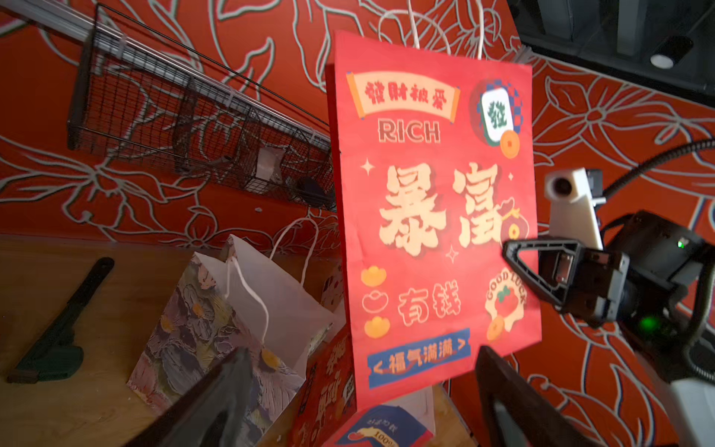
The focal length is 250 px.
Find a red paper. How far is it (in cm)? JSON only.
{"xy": [433, 157], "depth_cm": 21.2}
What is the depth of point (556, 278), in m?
0.26
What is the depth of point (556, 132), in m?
0.75
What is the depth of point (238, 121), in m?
0.52
